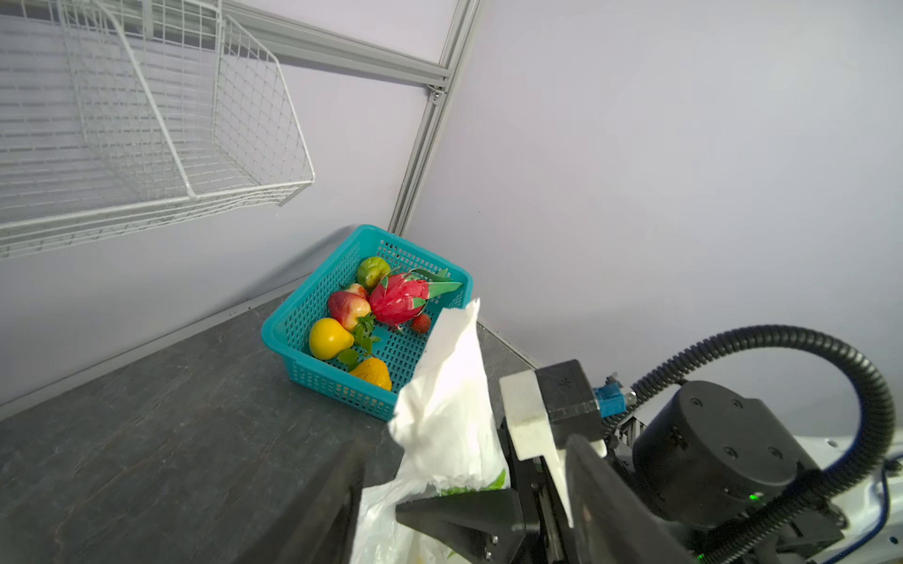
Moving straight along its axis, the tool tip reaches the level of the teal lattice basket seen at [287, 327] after 12.3 in.
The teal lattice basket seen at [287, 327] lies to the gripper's left.
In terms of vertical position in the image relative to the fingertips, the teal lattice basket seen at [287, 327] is further up.
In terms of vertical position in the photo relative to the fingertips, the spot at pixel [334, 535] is further down.
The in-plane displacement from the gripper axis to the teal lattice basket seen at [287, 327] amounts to 9.3 in left and 6.8 in down.
